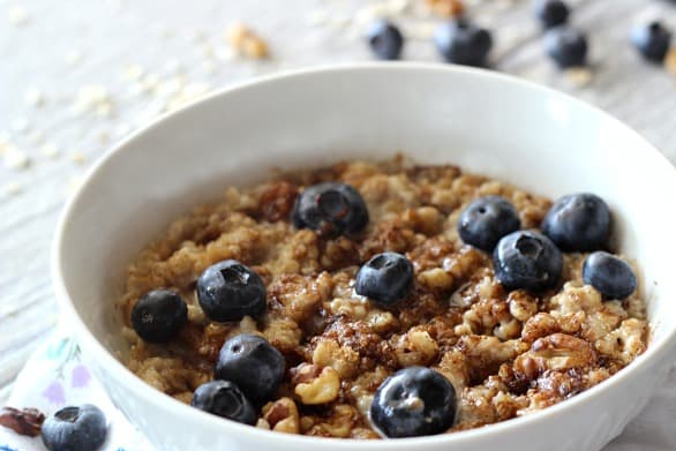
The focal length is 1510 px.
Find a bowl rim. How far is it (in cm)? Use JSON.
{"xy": [365, 444], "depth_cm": 29.1}
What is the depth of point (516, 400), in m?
0.323
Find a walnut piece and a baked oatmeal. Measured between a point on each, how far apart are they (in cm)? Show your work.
Walnut piece: at (554, 355), depth ≈ 33.3 cm
Baked oatmeal: at (382, 301), depth ≈ 35.1 cm
Offset in the image plane ≈ 4.0 cm
Depth offset = 35.1 - 33.3 = 1.8 cm
Straight-line distance = √(offset in the image plane² + depth offset²) = √(4.0² + 1.8²) = 4.4 cm
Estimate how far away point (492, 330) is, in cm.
34.8
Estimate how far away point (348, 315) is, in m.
0.348
